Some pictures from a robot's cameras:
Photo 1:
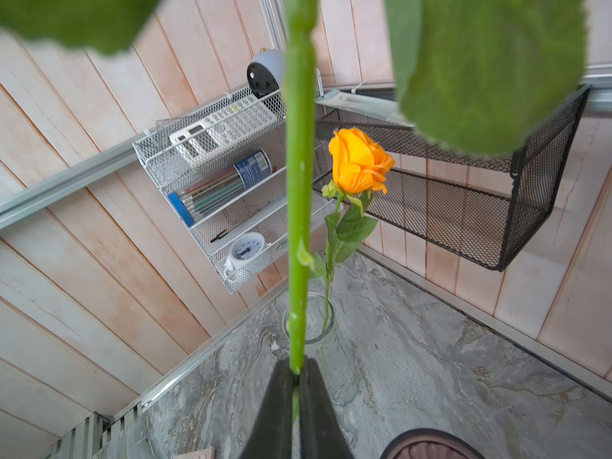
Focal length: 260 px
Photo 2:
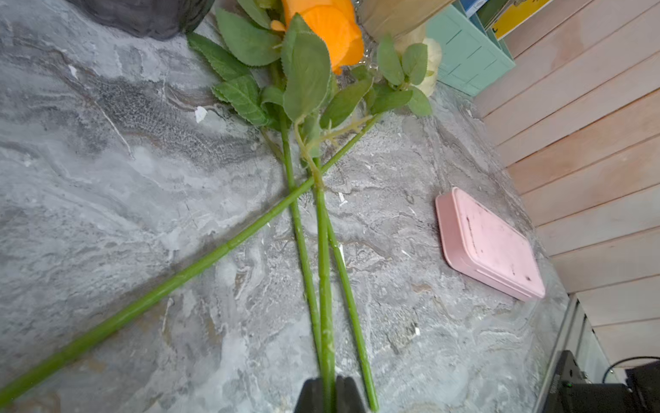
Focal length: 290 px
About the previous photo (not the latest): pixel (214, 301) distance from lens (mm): 640
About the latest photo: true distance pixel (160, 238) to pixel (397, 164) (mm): 244
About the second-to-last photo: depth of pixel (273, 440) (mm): 60
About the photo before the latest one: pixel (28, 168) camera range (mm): 380
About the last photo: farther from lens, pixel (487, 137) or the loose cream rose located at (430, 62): pixel (487, 137)
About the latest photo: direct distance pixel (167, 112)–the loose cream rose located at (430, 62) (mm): 323
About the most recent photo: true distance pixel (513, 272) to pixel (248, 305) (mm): 313
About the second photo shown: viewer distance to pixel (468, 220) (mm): 310
